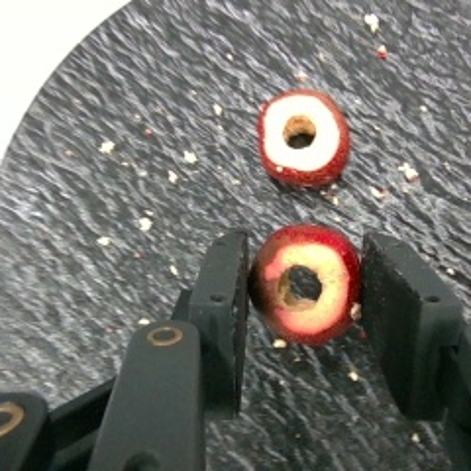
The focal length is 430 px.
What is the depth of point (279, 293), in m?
0.09
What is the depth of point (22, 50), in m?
0.19
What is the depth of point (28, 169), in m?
0.16
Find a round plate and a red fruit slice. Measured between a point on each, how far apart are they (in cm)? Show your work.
Round plate: at (470, 108), depth ≈ 13.4 cm
Red fruit slice: at (301, 122), depth ≈ 13.5 cm
Offset in the image plane ≈ 5.3 cm
Depth offset = 13.5 - 13.4 = 0.1 cm
Distance = √(offset in the image plane² + depth offset²) = √(5.3² + 0.1²) = 5.3 cm
